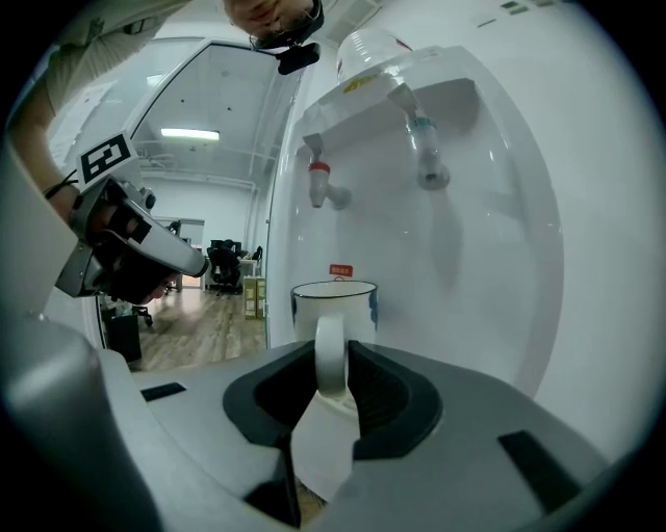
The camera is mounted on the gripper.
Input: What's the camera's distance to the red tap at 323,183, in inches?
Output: 6.2 inches
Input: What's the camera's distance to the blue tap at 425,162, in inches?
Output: 3.6 inches
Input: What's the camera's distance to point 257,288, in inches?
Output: 64.8 inches
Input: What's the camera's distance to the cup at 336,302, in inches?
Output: 4.4 inches
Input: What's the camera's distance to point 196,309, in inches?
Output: 67.6 inches
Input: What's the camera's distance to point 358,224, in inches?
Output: 6.8 inches
